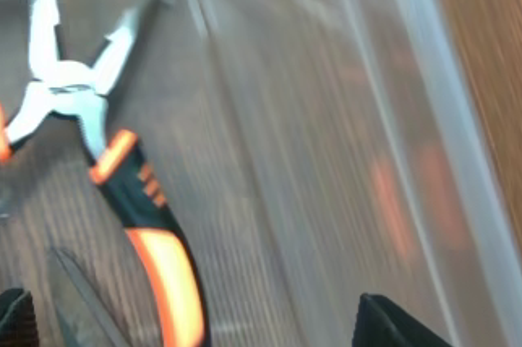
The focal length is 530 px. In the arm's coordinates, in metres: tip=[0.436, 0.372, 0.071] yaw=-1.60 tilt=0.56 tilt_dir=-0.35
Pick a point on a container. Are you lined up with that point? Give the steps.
Container: at (294, 101)
Going straight down, the gripper lands at: (157, 267)
Offset right in the image ~ 0.051 m
Offset up in the image ~ 0.051 m
Image right, in the arm's axes = (cos(yaw), sin(yaw)) = (cos(-1.60), sin(-1.60)) = (-0.029, -1.000)
Image up, in the arm's axes = (-sin(yaw), cos(yaw)) = (1.000, -0.029)
Move = offset right * image right + offset up * image up = 0.051 * (-0.029, -1.000) + 0.051 * (1.000, -0.029) = (0.050, -0.052) m
New position = tip + move = (0.436, 0.372) + (0.050, -0.052) = (0.486, 0.320) m
Distance to move = sqrt(0.050**2 + (-0.052)**2) = 0.072 m
Lined up (within 0.02 m)? 0.072 >= 0.02, so no
